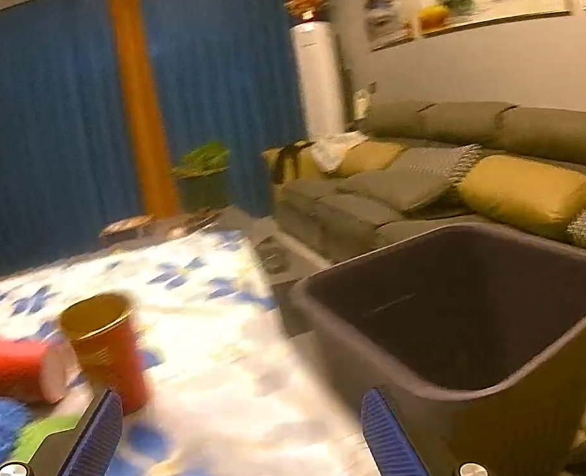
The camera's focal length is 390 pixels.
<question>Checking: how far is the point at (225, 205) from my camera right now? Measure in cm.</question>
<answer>147.3 cm</answer>
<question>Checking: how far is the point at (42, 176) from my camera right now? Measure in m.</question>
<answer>2.793 m</answer>
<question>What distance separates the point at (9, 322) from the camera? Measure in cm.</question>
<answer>44.0 cm</answer>
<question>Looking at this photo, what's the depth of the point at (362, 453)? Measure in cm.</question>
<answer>21.0 cm</answer>
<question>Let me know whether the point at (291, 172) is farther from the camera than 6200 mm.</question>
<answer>no</answer>
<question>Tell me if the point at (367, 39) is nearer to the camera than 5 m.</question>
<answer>yes</answer>
